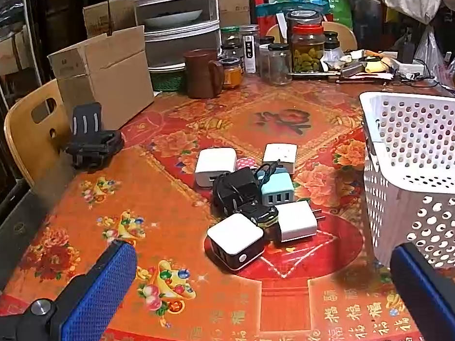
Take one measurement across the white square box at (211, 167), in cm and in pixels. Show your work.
True size ≈ 5.8 cm
Opposite edges: (195, 167), (235, 167)
Apparent size = 235 − 195 = 40 px
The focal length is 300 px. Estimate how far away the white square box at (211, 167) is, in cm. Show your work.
Distance = focal length × true size ÷ apparent size = 300 × 5.8 ÷ 40 = 43.5 cm
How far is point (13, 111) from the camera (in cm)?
51.5
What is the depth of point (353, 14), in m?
1.287
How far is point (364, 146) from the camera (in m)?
0.514
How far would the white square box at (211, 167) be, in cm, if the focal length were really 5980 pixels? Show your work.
Distance = focal length × true size ÷ apparent size = 5980 × 5.8 ÷ 40 = 867.1 cm
